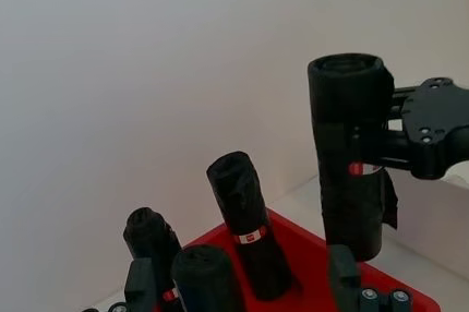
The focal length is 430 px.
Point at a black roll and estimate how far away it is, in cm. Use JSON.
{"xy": [232, 175], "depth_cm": 38.6}
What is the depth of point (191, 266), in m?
0.271
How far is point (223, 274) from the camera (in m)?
0.268
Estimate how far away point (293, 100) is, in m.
0.615
